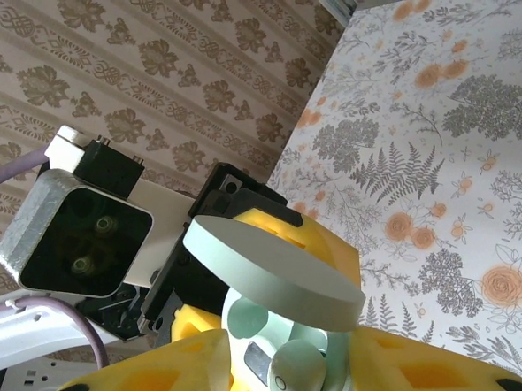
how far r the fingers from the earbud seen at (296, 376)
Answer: 0.3 inches.
